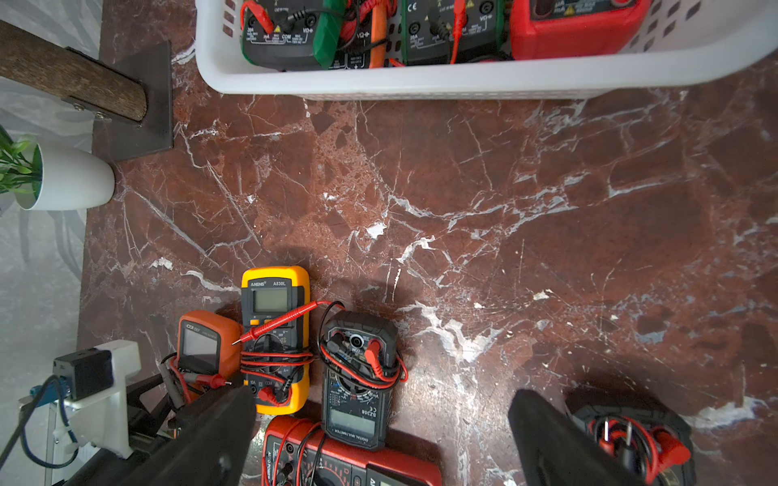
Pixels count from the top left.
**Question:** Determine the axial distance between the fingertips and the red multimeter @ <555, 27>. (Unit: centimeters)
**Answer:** ~14.6 cm

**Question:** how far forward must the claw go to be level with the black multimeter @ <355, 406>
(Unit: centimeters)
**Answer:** ~10.2 cm

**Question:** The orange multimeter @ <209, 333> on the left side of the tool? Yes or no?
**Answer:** yes

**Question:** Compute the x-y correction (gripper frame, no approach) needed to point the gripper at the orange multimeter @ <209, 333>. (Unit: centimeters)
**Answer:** 19.6 cm to the left, 13.4 cm down

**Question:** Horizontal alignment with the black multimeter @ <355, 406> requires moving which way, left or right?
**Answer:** left

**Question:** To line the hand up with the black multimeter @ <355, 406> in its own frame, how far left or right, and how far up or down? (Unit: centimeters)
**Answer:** 2.5 cm to the left, 15.1 cm down

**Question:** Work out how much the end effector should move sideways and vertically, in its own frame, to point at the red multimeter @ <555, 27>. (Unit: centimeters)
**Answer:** 10.7 cm to the right, 12.5 cm up

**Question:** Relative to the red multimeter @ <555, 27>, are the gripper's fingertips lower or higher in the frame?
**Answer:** lower

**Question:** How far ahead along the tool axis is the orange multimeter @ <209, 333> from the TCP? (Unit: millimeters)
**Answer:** ~171 mm

